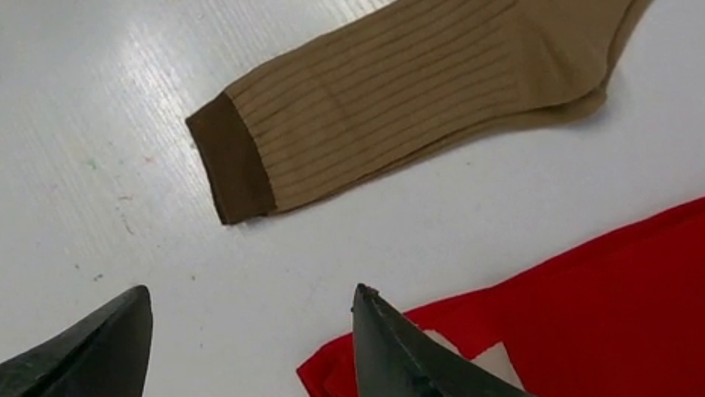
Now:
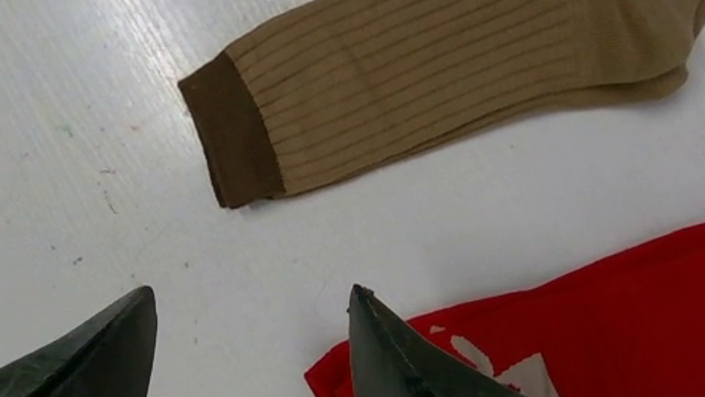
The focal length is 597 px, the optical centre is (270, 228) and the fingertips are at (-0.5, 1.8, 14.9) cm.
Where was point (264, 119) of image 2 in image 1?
[258, 147]
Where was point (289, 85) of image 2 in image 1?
[279, 118]
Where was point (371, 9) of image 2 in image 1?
[344, 53]
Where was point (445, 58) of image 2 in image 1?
[407, 91]
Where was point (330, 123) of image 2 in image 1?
[313, 148]
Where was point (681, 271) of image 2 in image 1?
[616, 264]
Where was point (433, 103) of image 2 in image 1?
[399, 129]
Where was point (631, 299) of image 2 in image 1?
[576, 291]
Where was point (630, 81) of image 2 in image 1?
[558, 103]
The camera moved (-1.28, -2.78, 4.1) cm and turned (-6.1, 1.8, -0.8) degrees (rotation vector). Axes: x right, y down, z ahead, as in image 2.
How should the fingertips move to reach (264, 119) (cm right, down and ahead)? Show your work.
In image 1: (258, 147)
Lens distortion: small
Corrected for the turn = (258, 147) rotated by (6.1, -1.8, 0.8) degrees = (240, 81)
Disparity in y = 81 − 119 = -38 px
Pixels from centre = 81 − 228 = -147 px
Depth = (focal length × move down − pixels from centre × move ahead) ÷ disparity = (597 × (-2.78) − (-147) × 4.1) ÷ (-38) = (-1659.66 − (-602.7)) ÷ (-38) = -1056.96 ÷ (-38) = 27.8 cm
Right of the camera = (x − centre x) × depth ÷ focal length = (264 − 270) × 27.8 ÷ 597 = -0.3 cm
Down from the camera = (y − centre y) × depth ÷ focal length = (119 − 228) × 27.8 ÷ 597 = -5.1 cm
Offset = (right, down, depth) − fingertips = (-0.3, -5.1, 27.8) − (-0.5, 1.8, 14.9) = (0.2, -6.9, 12.9) cm
Is that point where the fingertips would close? no
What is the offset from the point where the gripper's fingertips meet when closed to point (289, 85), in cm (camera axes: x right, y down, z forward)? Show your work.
In image 1: (279, 118)
Lens distortion: small
Corrected for the turn = (279, 118) rotated by (6.1, -1.8, 0.8) degrees = (262, 51)
Disparity in y = 51 − 85 = -34 px
Pixels from centre = 51 − 228 = -177 px
Depth = (focal length × move down − pixels from centre × move ahead) ÷ disparity = (597 × (-2.78) − (-177) × 4.1) ÷ (-34) = (-1659.66 − (-725.7)) ÷ (-34) = -933.96 ÷ (-34) = 27.5 cm
Right of the camera = (x − centre x) × depth ÷ focal length = (289 − 270) × 27.5 ÷ 597 = 0.9 cm
Down from the camera = (y − centre y) × depth ÷ focal length = (85 − 228) × 27.5 ÷ 597 = -6.6 cm
Offset = (right, down, depth) − fingertips = (0.9, -6.6, 27.5) − (-0.5, 1.8, 14.9) = (1.4, -8.4, 12.6) cm
Is that point where the fingertips would close? no
